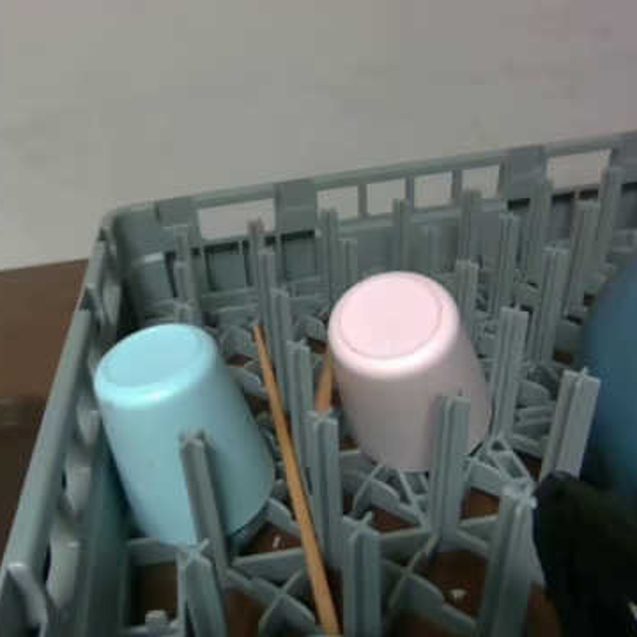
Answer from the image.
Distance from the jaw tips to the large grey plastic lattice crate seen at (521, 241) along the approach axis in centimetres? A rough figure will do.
Roughly 38 centimetres.
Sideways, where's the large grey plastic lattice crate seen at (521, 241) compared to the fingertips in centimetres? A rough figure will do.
Right by 23 centimetres.
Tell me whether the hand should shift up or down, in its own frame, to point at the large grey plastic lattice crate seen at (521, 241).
Down.
